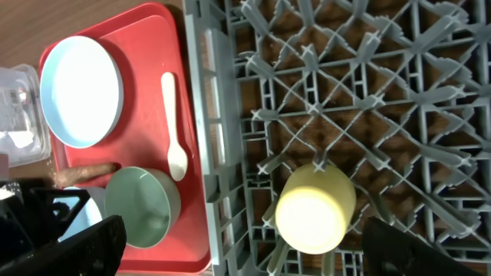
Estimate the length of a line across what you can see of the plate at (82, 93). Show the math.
Actual size ≈ 18.3 cm
Edge pixels: (81, 36), (81, 147)
Size in the image = 147 − 36 = 111 px
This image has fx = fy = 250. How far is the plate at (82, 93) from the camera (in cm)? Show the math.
Distance = focal length × actual size ÷ size in the image = 250 × 18.3 ÷ 111 = 41.2 cm
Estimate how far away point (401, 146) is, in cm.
27.7
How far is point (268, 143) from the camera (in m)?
0.31
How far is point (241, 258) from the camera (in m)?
0.31
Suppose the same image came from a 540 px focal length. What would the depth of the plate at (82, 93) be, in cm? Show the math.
Distance = focal length × actual size ÷ size in the image = 540 × 18.3 ÷ 111 = 89.0 cm
